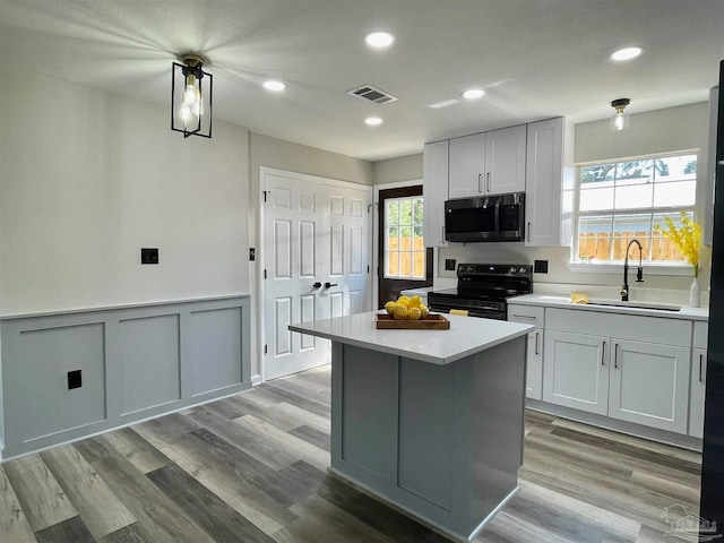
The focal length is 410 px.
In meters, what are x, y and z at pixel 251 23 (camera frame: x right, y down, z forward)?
(-0.52, -1.18, 1.93)

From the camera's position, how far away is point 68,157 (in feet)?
8.71

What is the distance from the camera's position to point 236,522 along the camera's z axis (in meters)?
1.93

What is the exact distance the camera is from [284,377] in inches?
162

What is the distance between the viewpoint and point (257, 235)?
3816 millimetres

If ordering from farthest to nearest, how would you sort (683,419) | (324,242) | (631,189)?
(324,242), (631,189), (683,419)

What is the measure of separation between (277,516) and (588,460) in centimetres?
188

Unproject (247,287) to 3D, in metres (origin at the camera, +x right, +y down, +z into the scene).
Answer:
(-1.04, 0.15, 3.70)

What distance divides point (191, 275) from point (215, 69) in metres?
1.59

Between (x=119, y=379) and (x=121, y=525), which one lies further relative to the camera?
(x=119, y=379)

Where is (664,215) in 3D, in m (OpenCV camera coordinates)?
(2.34, -0.43, 3.15)

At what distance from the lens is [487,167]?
3.66m

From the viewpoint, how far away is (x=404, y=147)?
4.29 metres

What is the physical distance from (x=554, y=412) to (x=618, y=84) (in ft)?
7.79

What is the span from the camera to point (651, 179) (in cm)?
320

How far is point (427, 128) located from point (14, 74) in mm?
2896

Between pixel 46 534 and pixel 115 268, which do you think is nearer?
pixel 46 534

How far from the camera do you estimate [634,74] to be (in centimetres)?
246

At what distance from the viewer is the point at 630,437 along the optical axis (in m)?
2.83

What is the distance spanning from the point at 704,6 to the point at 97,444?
4.08 metres

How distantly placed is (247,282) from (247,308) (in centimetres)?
24

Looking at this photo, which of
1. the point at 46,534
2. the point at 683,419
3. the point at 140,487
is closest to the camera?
the point at 46,534
